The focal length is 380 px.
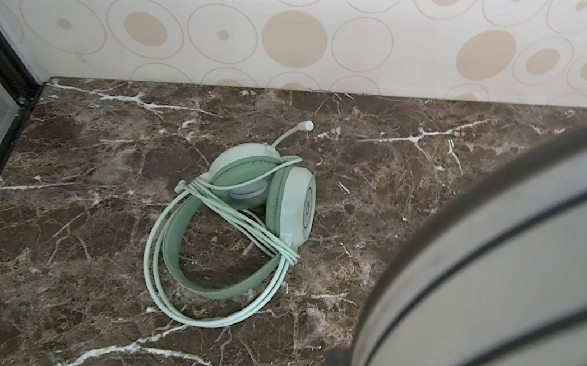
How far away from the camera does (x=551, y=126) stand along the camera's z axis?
65.1 cm

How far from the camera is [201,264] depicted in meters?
0.530

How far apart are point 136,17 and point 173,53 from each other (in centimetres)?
7.0

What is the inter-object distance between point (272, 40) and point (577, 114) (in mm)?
614

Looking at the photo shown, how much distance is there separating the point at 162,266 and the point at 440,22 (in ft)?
1.716

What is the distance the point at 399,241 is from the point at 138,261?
35.0cm

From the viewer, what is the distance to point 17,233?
1.819 feet

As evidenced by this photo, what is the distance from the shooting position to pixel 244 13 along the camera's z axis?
1.887 ft

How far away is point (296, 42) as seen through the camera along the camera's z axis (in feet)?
2.006

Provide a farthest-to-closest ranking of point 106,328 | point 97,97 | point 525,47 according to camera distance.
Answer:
1. point 97,97
2. point 525,47
3. point 106,328

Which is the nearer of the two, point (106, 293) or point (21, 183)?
point (106, 293)

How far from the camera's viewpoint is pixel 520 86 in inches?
25.62

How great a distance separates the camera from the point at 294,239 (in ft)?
1.574

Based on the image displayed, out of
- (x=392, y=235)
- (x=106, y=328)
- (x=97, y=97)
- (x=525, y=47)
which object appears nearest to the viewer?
(x=106, y=328)

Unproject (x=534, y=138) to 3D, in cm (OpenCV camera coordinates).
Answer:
(45.3, -7.7, 63.6)

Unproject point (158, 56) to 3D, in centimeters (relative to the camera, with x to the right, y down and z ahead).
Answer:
(-21.1, -19.5, 65.0)

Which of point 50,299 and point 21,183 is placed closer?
point 50,299

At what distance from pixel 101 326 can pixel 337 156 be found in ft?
1.213

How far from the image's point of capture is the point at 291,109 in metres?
0.660

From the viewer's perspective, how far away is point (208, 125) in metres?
0.641

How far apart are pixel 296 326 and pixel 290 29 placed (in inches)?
16.08

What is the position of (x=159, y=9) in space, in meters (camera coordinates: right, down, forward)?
(-0.190, -0.239, 0.581)

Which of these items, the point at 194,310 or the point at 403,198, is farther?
the point at 403,198
